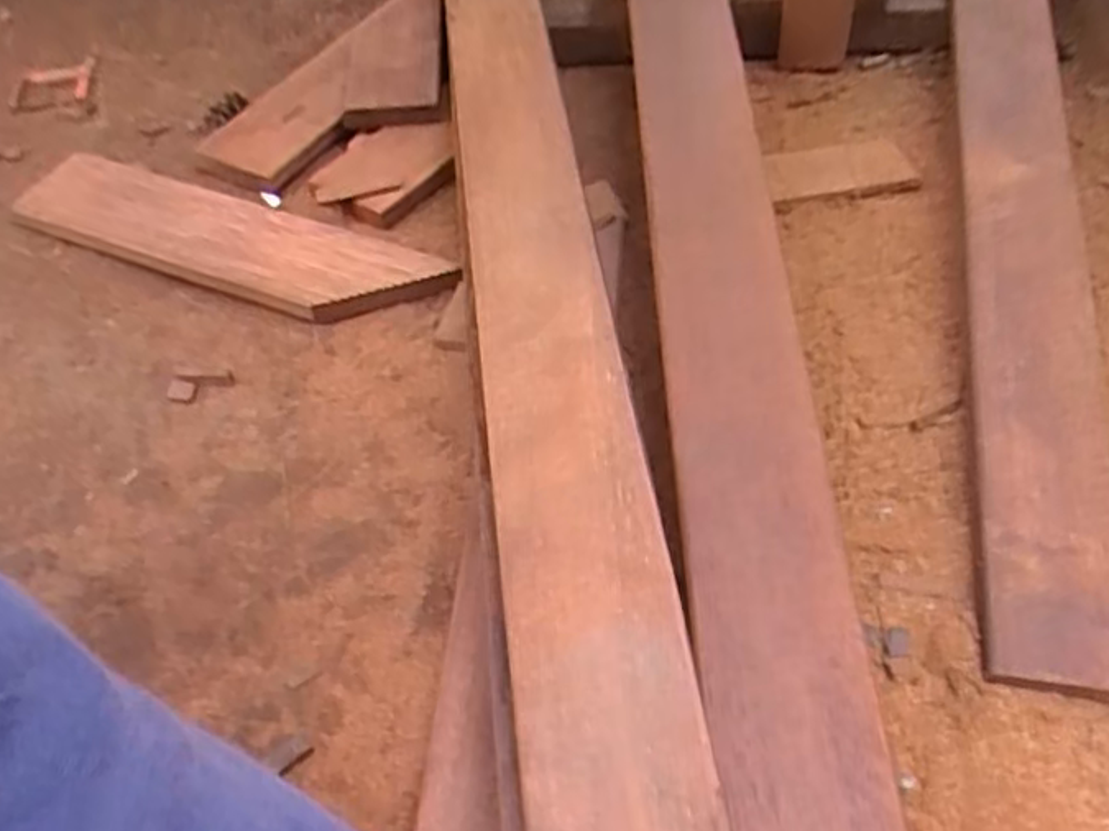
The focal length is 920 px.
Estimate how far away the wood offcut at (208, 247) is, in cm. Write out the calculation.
Edge pixels: (30, 185), (419, 295)
Real size: about 34.0 cm
Size in the image = sqrt((419 - 30)^2 + (295 - 185)^2) = 404 px
Distance from the camera = focal length * real size / size in the image = 920 * 34.0 / 404 = 77.4 cm
